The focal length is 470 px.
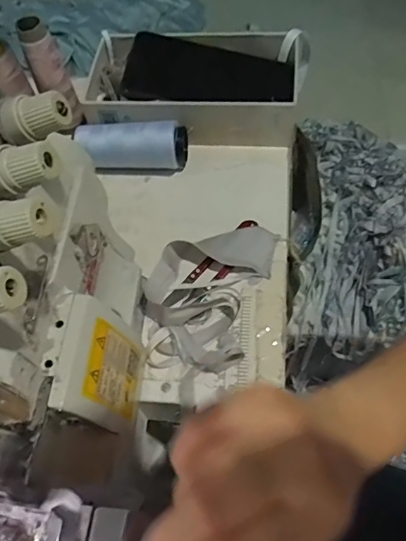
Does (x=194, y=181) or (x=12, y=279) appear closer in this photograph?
(x=12, y=279)

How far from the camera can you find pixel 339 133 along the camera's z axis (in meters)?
0.956

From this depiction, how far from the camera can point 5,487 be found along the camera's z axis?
0.676ft

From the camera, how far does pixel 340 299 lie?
843 mm

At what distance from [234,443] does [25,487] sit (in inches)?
4.00

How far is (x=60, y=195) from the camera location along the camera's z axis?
0.290 meters

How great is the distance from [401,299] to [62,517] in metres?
0.718

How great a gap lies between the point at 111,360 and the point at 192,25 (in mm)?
1973

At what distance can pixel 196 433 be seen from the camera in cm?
20.2

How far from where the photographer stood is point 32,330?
9.91 inches

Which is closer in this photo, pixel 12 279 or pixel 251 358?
pixel 12 279

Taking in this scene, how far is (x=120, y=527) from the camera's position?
0.720 ft

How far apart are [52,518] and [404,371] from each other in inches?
9.09

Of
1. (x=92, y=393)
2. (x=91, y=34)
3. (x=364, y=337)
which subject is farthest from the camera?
(x=91, y=34)

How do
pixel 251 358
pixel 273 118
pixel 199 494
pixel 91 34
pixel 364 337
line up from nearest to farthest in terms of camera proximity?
pixel 199 494 → pixel 251 358 → pixel 273 118 → pixel 364 337 → pixel 91 34

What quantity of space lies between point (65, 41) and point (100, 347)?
6.023 feet

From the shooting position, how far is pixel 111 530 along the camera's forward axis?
21.9 centimetres

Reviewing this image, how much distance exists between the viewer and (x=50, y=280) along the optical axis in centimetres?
26.9

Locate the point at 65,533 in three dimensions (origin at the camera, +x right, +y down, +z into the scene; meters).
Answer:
(-0.064, 0.123, 0.213)

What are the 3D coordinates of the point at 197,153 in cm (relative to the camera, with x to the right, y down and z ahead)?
(-0.6, -11.9, 48.6)

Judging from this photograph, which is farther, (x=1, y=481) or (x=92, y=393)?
(x=92, y=393)

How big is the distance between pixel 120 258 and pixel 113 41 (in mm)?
275

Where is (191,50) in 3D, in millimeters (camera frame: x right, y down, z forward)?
(-12, -234, 517)
